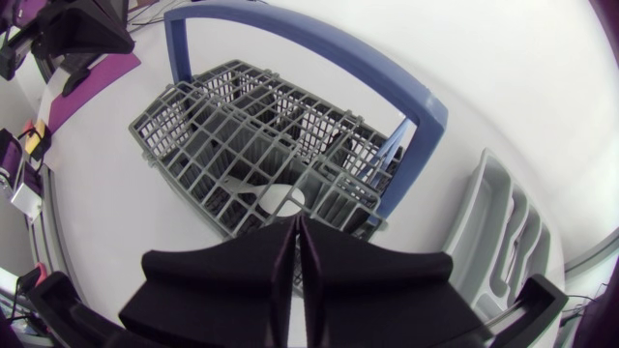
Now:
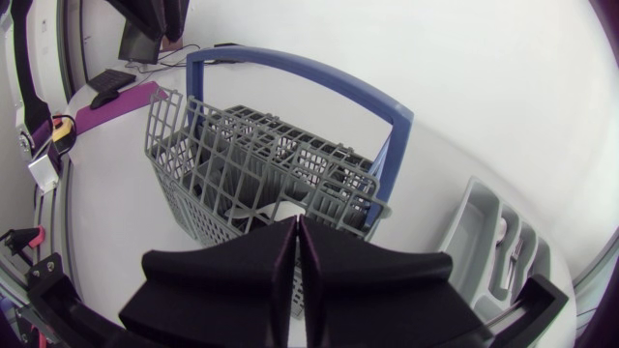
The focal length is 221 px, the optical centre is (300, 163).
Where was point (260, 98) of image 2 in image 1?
[246, 47]
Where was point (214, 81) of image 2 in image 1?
[192, 34]
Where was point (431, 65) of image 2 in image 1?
[443, 11]
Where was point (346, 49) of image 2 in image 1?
out of view
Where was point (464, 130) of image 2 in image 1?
[476, 85]
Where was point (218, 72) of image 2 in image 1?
[196, 21]
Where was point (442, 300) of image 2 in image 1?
on the gripper
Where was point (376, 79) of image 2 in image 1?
[379, 20]
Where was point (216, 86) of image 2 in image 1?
[194, 39]
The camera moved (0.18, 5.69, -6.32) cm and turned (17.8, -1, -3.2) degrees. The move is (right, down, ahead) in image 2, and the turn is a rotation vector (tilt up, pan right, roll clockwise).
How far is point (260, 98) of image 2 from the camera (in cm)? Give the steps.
Match in image 1: (246, 47)
Lens distortion: too large to triangulate
Depth by eye ≈ 61.6 cm
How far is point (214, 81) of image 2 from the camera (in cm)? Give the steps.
Match in image 1: (192, 34)
Lens distortion: too large to triangulate
Depth by eye ≈ 69.9 cm
